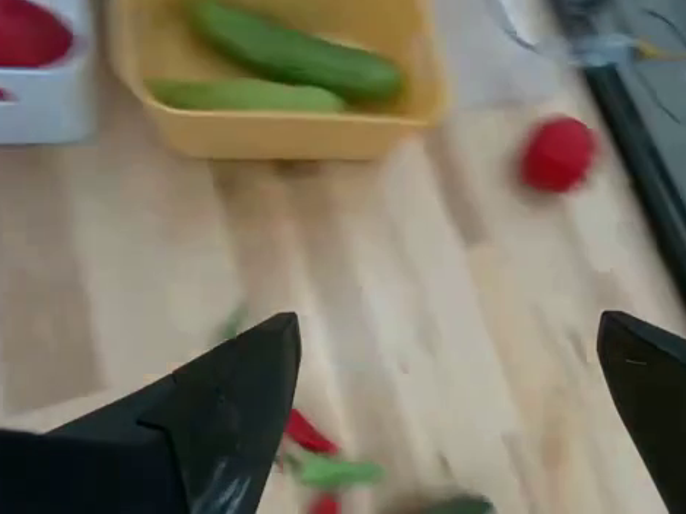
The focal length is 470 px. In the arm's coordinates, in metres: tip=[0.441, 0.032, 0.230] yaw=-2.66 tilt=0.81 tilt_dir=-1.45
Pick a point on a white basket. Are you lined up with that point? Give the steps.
White basket: at (44, 114)
Where the gripper would land if lowered straight down: (304, 406)
Gap right in the image: about -0.171 m
Gap up in the image: about 0.156 m
Image right, in the arm's axes = (cos(yaw), sin(yaw)) = (cos(-2.66), sin(-2.66)) = (-0.886, -0.463)
Image up, in the arm's axes = (-sin(yaw), cos(yaw)) = (0.463, -0.886)
Move = gap right * image right + gap up * image up = -0.171 * (-0.886, -0.463) + 0.156 * (0.463, -0.886) = (0.224, -0.059) m
New position = tip + move = (0.441, 0.032) + (0.224, -0.059) = (0.665, -0.027) m
Length of the move = sqrt(0.224^2 + (-0.059)^2) = 0.232 m
Lined up (within 0.02 m)? 0.232 >= 0.02, so no
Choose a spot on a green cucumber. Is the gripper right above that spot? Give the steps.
Green cucumber: at (291, 56)
Where the gripper would land if lowered straight down: (304, 406)
Gap right in the image: about -0.037 m
Gap up in the image: about 0.240 m
Image right, in the arm's axes = (cos(yaw), sin(yaw)) = (cos(-2.66), sin(-2.66)) = (-0.886, -0.463)
Image up, in the arm's axes = (-sin(yaw), cos(yaw)) = (0.463, -0.886)
Move = gap right * image right + gap up * image up = -0.037 * (-0.886, -0.463) + 0.240 * (0.463, -0.886) = (0.144, -0.196) m
New position = tip + move = (0.441, 0.032) + (0.144, -0.196) = (0.585, -0.164) m
Length of the move = sqrt(0.144^2 + (-0.196)^2) = 0.243 m
Lined up (within 0.02 m)? 0.243 >= 0.02, so no
